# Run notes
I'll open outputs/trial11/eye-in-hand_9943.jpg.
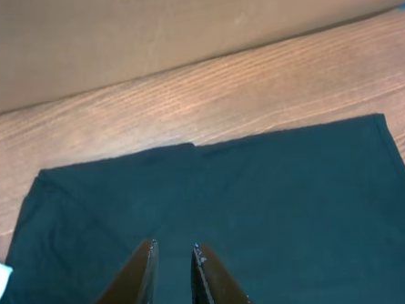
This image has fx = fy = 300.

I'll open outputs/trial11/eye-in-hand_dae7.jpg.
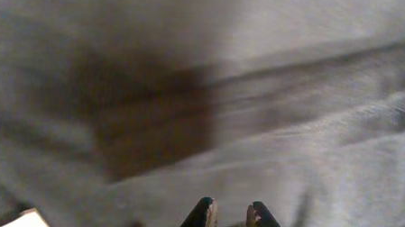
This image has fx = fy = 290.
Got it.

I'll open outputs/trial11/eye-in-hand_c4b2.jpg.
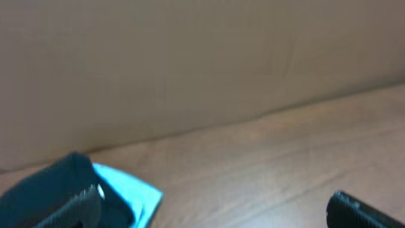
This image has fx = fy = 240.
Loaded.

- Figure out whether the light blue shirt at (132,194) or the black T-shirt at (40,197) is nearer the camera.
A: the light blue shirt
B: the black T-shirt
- B
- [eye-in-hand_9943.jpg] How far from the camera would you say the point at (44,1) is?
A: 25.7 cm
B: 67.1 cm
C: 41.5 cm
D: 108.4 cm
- A
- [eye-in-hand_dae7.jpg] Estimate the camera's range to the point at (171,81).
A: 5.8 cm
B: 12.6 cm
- B
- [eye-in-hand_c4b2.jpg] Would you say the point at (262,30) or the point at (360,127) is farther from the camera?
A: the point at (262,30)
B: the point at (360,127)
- B
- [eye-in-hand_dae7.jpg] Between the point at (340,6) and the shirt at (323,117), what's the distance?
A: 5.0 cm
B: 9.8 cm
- A
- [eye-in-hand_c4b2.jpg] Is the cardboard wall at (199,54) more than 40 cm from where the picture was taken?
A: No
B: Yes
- B
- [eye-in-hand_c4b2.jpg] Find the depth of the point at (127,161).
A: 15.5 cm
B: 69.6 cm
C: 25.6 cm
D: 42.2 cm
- B
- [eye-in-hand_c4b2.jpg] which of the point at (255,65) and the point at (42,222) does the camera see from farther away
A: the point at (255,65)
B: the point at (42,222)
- A
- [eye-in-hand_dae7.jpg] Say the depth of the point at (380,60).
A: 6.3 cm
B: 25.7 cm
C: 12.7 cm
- C
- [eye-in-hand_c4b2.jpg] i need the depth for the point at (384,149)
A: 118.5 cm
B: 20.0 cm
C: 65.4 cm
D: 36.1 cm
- C
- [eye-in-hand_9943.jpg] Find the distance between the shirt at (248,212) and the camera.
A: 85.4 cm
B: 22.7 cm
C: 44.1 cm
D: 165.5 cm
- C
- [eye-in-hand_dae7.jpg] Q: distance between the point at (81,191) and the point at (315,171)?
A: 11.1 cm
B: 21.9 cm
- A
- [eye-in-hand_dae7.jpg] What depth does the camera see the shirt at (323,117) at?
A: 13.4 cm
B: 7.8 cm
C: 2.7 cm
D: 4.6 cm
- A
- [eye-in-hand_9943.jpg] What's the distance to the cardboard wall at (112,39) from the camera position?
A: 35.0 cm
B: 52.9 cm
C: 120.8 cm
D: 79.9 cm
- A
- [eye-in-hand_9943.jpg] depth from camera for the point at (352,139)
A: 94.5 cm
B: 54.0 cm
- B
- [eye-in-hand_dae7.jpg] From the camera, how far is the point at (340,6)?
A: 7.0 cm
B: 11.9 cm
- B
